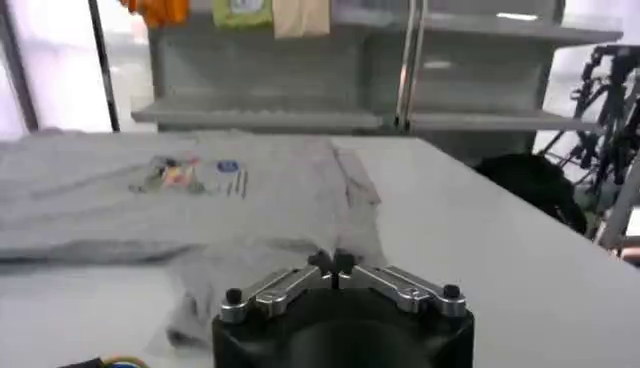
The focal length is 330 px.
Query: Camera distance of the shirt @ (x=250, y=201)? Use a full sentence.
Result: Seen from the camera, the shirt @ (x=250, y=201) lies at a depth of 15.2 inches.
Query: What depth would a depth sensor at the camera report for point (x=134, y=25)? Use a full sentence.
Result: Measured from the camera, point (x=134, y=25) is 57.8 inches away.
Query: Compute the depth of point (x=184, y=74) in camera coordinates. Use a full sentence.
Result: Along the camera's viewing axis, point (x=184, y=74) is 55.9 inches out.
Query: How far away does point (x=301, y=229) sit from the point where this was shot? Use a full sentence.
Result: Point (x=301, y=229) sits 13.2 inches from the camera.
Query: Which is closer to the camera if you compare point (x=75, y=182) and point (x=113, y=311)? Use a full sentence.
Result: Looking at point (x=75, y=182) and point (x=113, y=311), what sits nearer the lens is point (x=113, y=311).
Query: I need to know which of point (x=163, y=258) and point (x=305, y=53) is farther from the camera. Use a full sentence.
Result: Between point (x=305, y=53) and point (x=163, y=258), the one that lies farther from the camera is point (x=305, y=53).
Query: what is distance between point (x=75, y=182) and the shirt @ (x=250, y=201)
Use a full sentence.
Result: The vector from point (x=75, y=182) to the shirt @ (x=250, y=201) has a length of 9.0 inches.
